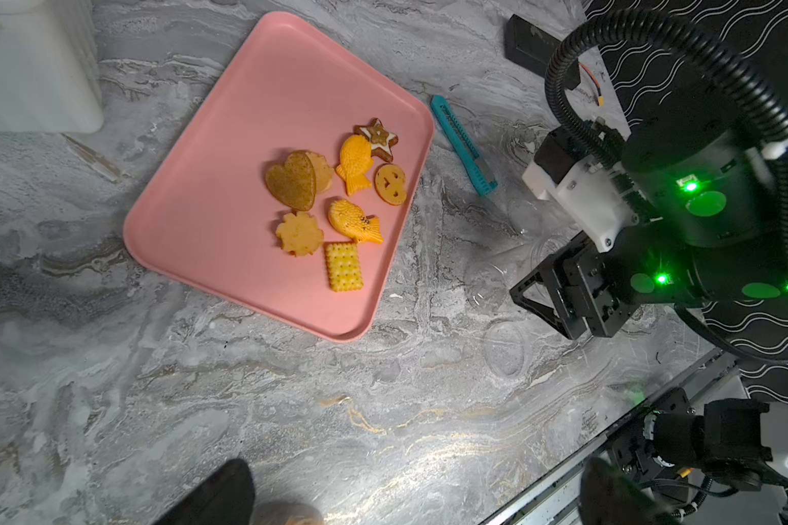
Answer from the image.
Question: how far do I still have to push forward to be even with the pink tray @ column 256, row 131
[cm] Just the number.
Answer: 31.7

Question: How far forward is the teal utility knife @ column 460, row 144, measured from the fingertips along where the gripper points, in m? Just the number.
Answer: 0.427

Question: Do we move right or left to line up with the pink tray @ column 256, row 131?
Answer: left

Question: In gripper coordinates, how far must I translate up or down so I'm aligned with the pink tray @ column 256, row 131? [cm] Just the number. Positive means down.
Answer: -6.5

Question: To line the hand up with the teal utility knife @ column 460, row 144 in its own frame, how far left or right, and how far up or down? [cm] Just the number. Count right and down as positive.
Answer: [5.6, -4.4]

